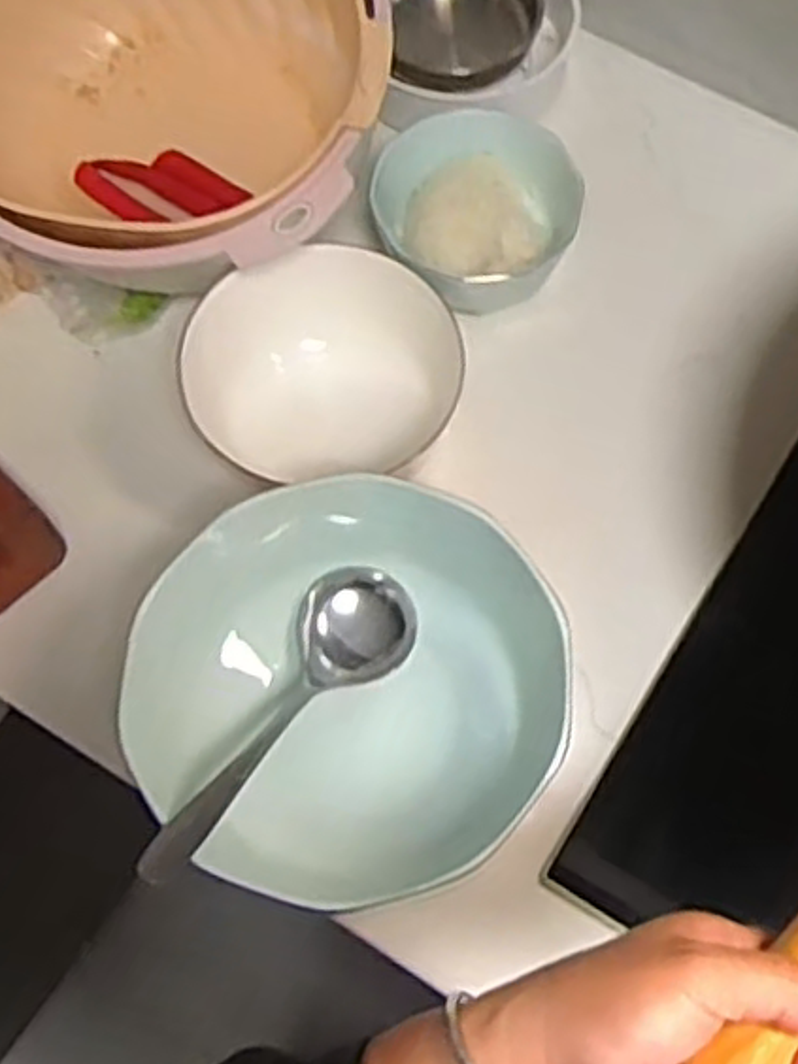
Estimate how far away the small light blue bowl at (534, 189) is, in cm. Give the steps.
Edges: (367, 202), (584, 202)
Actual span ~ 13.5 cm
Span in the image = 584 - 367 = 217 px
Focal length ~ 1070 px
Depth = focal length * actual span / span in the image = 1070 * 13.5 / 217 = 66.6 cm
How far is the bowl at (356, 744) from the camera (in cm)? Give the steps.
Edges: (119, 692), (570, 692)
Actual span ~ 22.7 cm
Span in the image = 570 - 119 = 451 px
Depth = focal length * actual span / span in the image = 1070 * 22.7 / 451 = 53.9 cm
